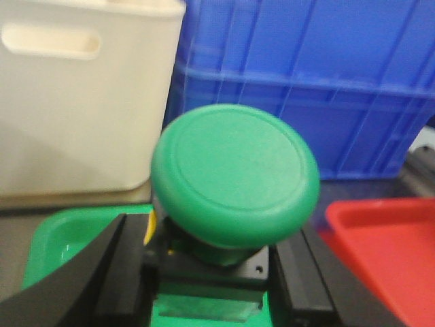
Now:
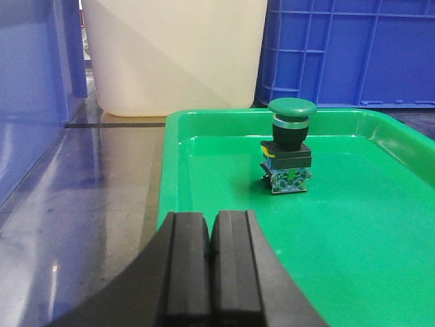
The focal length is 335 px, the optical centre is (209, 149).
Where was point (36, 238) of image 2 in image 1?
out of view
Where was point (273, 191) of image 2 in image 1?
out of view
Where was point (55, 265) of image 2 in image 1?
out of view
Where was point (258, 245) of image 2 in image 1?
out of view
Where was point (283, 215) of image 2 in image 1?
out of view
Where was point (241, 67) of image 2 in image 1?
[137, 151]
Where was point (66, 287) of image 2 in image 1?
out of view
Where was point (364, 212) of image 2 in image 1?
out of view
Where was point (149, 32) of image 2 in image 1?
[17, 121]
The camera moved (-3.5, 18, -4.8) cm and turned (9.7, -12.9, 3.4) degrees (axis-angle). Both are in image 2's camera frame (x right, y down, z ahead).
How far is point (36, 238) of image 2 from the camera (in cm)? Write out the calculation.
Same point in image 1: out of view, so can't triangulate
Estimated depth ≈ 23.2 cm
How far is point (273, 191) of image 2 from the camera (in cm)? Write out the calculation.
Same point in image 1: out of view, so can't triangulate
Estimated depth ≈ 28.5 cm
